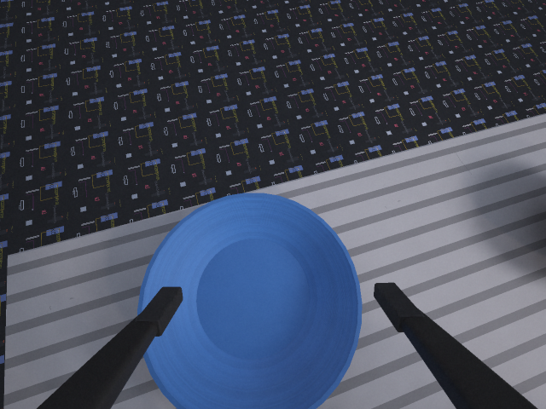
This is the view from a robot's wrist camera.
So how far away from us is the plate seen at column 253, row 307 in this picture?
18.5 cm
Which of pixel column 55, row 97 and pixel column 137, row 360 is at the front, depth-wise?
pixel column 137, row 360
Tell me if pixel column 319, row 122 is beyond 200 cm from the camera. (Y/N)
N
Kindly provide the distance between the plate seen at column 253, row 307 and pixel column 153, row 394.
9.0 cm
Which has the lower depth value, pixel column 152, row 175 or pixel column 153, row 394?
pixel column 153, row 394
Compared to pixel column 173, row 370, how much farther from the lens is pixel column 98, row 61?
93.6 cm
